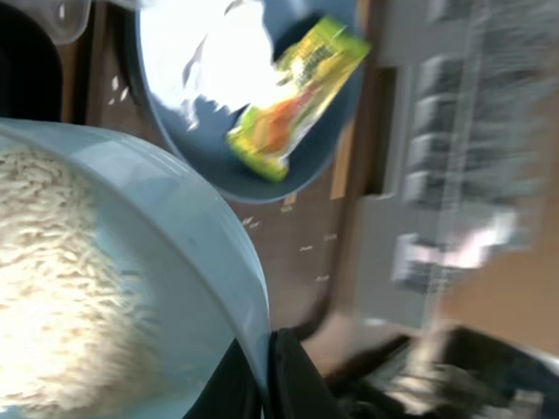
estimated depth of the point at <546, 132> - 76 cm.
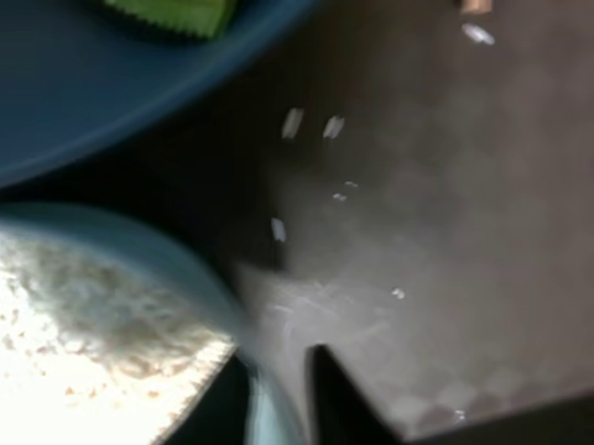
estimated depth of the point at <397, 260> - 12 cm.
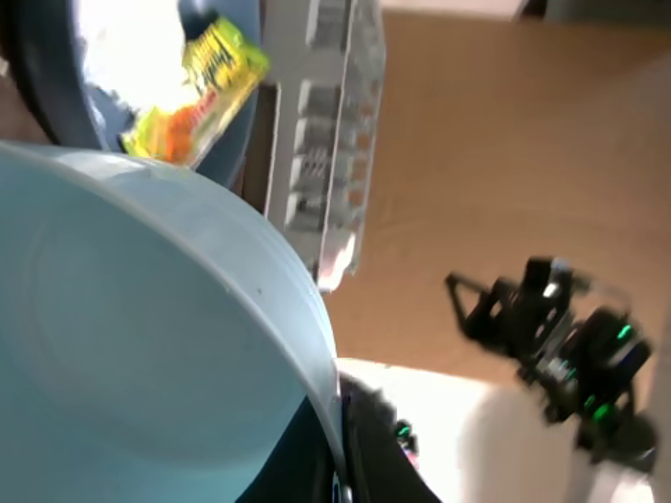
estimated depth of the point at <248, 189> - 50 cm.
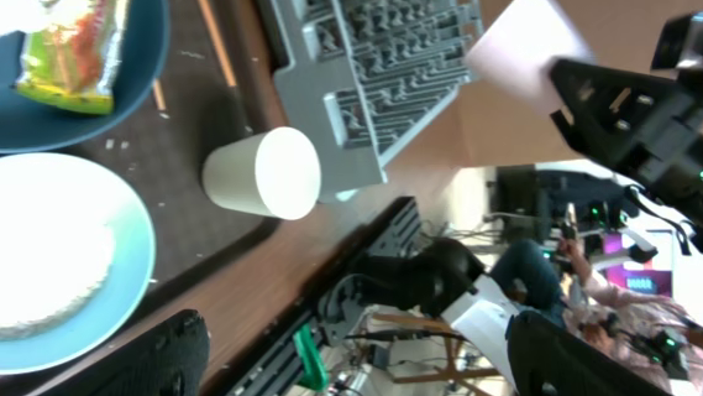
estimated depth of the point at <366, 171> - 44 cm.
